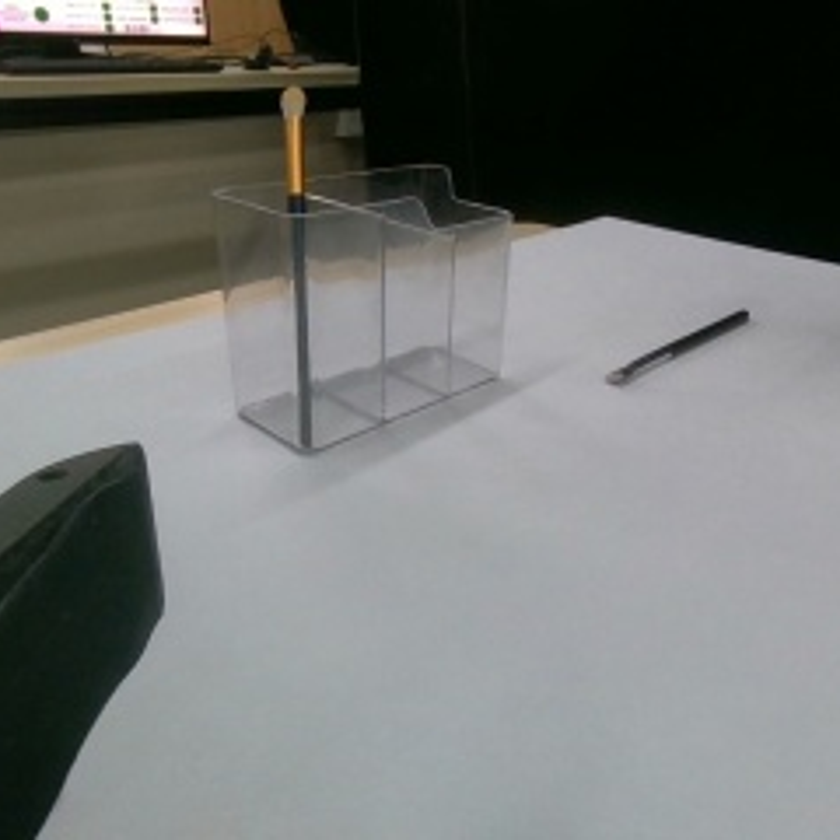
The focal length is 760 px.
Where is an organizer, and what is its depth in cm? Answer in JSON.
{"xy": [365, 274], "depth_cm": 30.4}
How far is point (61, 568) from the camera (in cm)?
7.0
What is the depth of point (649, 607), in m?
0.242
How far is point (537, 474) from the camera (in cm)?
31.2
